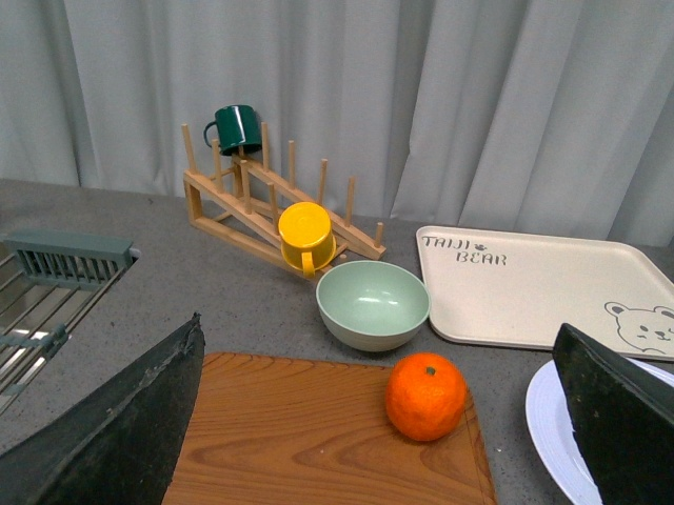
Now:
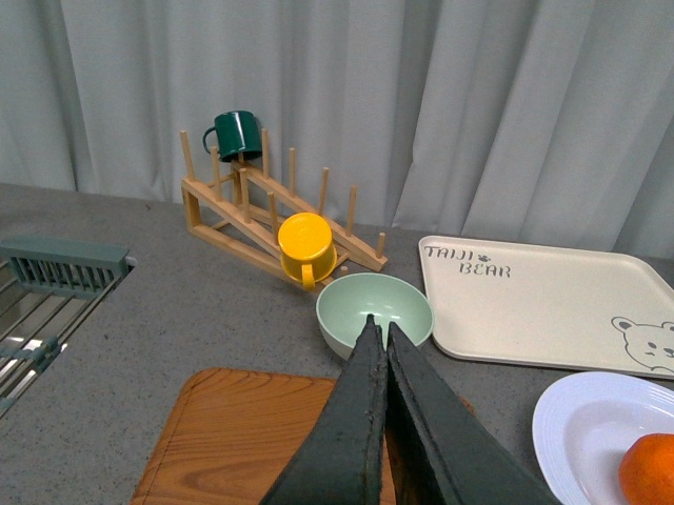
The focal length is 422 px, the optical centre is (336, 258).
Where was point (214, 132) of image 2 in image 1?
[214, 126]
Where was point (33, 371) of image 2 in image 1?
[42, 358]
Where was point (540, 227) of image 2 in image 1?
[536, 217]
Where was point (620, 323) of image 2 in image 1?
[613, 308]
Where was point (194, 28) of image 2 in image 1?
[194, 24]
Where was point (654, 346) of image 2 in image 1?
[646, 329]
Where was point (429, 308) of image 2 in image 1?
[426, 295]
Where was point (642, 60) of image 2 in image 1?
[633, 51]
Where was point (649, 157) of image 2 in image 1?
[641, 146]
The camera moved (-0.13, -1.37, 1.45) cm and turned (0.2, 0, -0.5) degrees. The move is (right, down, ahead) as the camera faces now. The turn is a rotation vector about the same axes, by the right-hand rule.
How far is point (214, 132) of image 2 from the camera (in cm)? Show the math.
Same point in image 1: (214, 126)
Lens distortion: small
Corrected for the turn = (214, 126) rotated by (-0.2, 0, 0.5) degrees = (215, 127)
Disparity in y = 127 − 132 = -5 px, too small to triangulate
Depth by eye ≈ 71.1 cm
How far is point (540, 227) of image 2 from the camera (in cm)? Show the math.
Same point in image 1: (536, 217)
Lens distortion: small
Corrected for the turn = (536, 217) rotated by (-0.2, 0, 0.5) degrees = (536, 220)
Disparity in y = 220 − 227 = -7 px, too small to triangulate
Depth by eye ≈ 73.4 cm
